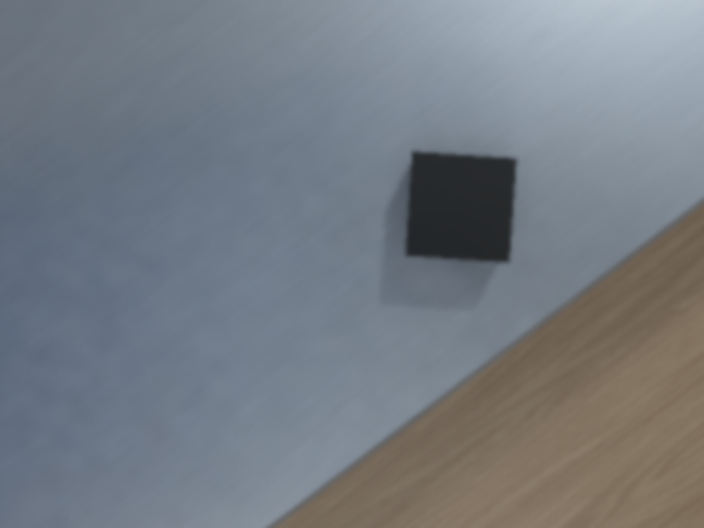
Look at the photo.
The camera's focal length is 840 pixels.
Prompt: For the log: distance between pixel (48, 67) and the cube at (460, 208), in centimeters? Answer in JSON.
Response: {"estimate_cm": 12.4}

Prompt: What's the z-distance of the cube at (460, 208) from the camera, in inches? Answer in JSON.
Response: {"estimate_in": 8.2}

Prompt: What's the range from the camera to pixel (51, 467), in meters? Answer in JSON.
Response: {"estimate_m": 0.256}

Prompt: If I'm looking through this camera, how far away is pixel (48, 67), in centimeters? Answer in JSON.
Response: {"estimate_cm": 24.4}

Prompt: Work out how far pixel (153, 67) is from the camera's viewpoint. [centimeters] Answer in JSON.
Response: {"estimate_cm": 24.1}

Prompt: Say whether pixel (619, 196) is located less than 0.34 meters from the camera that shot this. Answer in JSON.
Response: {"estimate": true}

